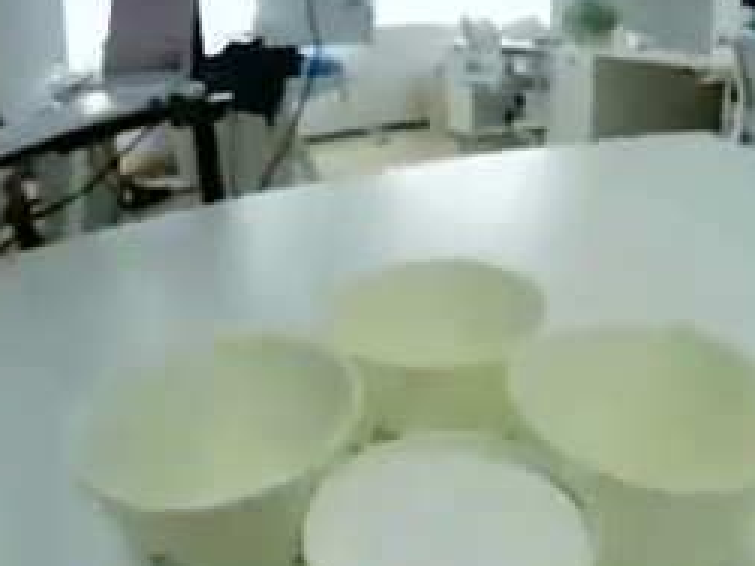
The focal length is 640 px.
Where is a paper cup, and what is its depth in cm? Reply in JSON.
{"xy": [428, 329], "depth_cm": 19.2}
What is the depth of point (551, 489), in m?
0.114
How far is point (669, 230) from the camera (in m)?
0.507
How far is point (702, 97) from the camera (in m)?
3.729
